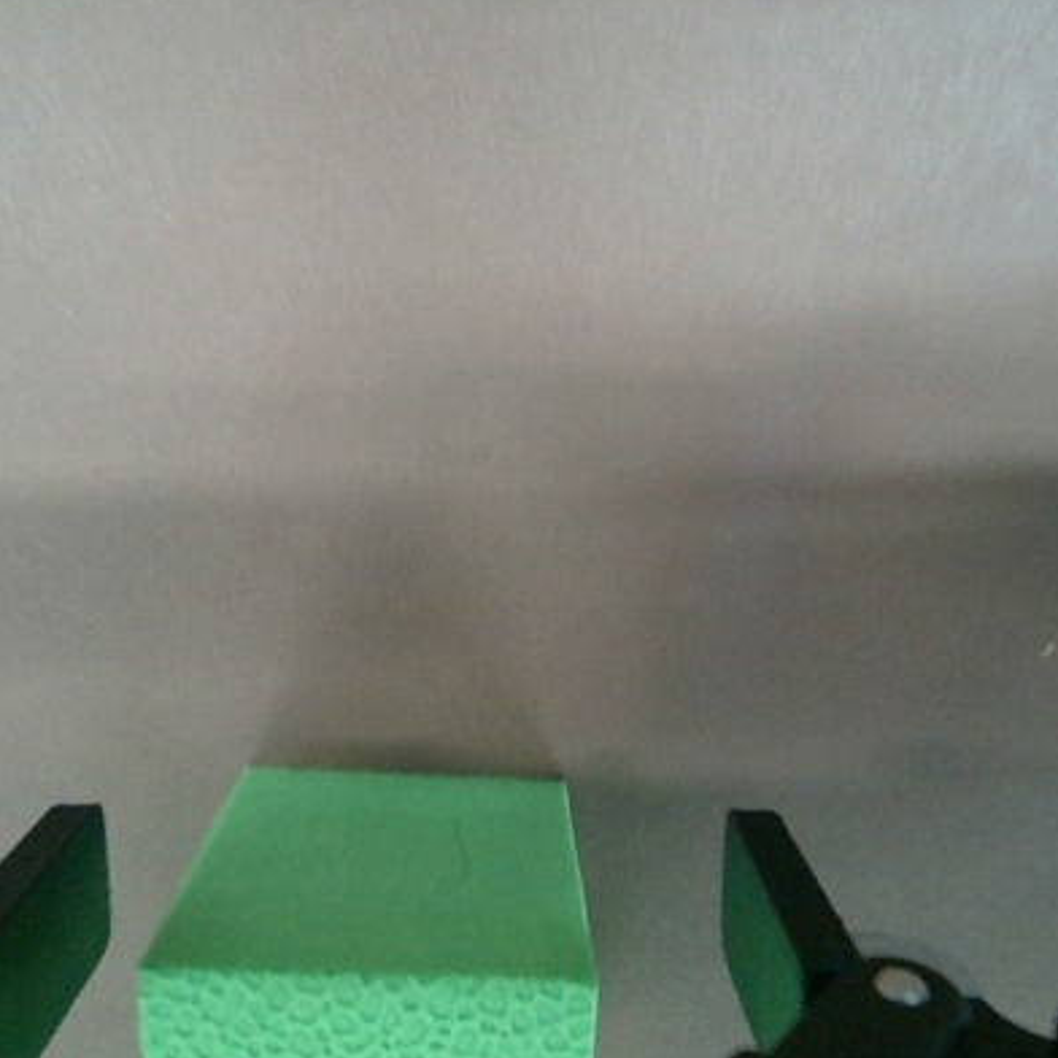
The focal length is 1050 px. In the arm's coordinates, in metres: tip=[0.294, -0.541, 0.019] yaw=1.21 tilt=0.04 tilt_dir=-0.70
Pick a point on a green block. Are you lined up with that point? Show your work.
Green block: pixel (368, 983)
Where the gripper would land: (415, 868)
Gap right in the picture ~ -0.004 m
Gap up in the picture ~ 0.002 m
Picture right, in the arm's axes = (cos(yaw), sin(yaw)) = (cos(1.21), sin(1.21)) = (0.353, 0.936)
Picture up, in the arm's axes = (-sin(yaw), cos(yaw)) = (-0.936, 0.353)
Move = gap right * picture right + gap up * picture up = -0.004 * (0.353, 0.936) + 0.002 * (-0.936, 0.353) = (-0.003, -0.003) m
Target = tip + move = (0.294, -0.541) + (-0.003, -0.003) = (0.291, -0.544) m
Length of the move = sqrt((-0.003)**2 + (-0.003)**2) = 0.004 m
Lined up (within 0.02 m)? 0.004 < 0.02, so yes
